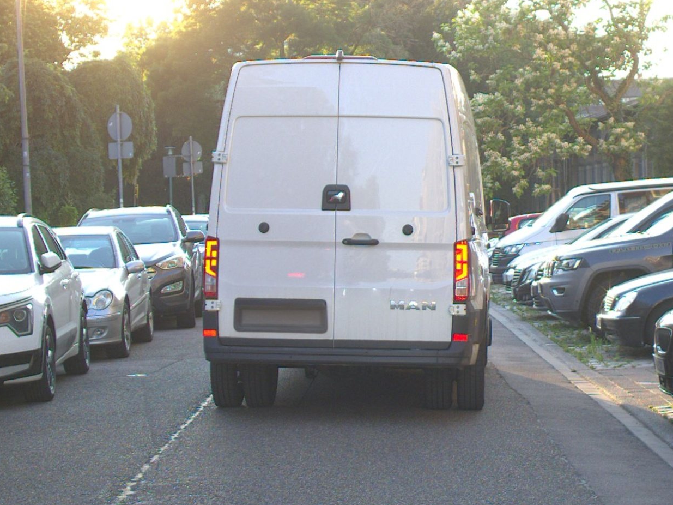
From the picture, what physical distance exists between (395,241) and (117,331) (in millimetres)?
7249

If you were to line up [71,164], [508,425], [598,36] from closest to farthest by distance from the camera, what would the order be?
1. [508,425]
2. [71,164]
3. [598,36]

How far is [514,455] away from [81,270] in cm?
668

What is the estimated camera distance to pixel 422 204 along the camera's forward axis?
13.0 meters

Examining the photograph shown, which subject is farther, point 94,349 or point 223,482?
point 94,349

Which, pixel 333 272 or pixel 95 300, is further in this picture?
pixel 95 300

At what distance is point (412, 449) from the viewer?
1193cm

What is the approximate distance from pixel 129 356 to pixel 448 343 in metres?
7.62

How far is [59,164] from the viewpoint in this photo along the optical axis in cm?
4607

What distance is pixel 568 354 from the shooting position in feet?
68.4

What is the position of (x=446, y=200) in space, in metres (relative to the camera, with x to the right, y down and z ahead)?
(0.77, -0.36, 12.97)

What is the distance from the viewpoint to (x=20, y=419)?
14117mm

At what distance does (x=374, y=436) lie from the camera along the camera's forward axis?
12.6 m

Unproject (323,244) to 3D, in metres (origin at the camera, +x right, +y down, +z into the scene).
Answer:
(-0.09, -0.05, 12.99)

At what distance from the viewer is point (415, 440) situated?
12.4m

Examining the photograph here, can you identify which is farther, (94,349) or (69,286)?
(94,349)

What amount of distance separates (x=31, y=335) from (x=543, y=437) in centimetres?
428

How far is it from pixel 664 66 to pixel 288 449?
59966 millimetres

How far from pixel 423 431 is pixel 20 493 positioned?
11.6ft

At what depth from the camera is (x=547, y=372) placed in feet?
59.7

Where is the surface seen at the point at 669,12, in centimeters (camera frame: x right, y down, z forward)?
(1200, -858, 6692)

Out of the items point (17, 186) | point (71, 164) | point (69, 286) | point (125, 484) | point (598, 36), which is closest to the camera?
point (125, 484)

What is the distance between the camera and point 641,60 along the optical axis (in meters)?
63.5
